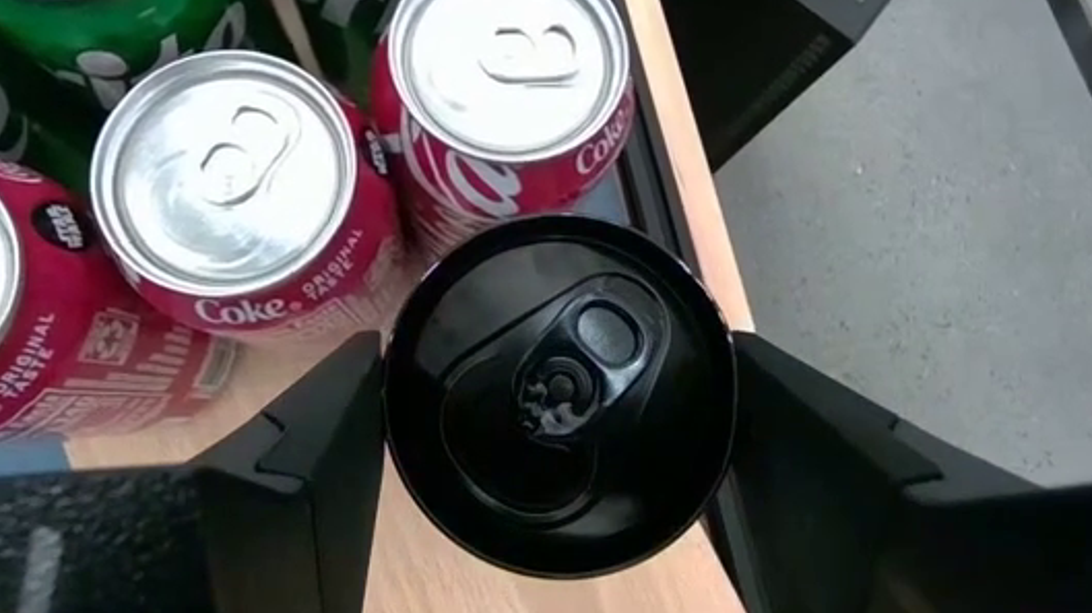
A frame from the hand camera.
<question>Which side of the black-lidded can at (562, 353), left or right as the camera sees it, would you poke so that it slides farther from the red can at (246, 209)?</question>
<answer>left</answer>
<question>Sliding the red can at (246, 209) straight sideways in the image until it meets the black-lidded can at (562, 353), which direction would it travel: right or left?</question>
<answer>right</answer>
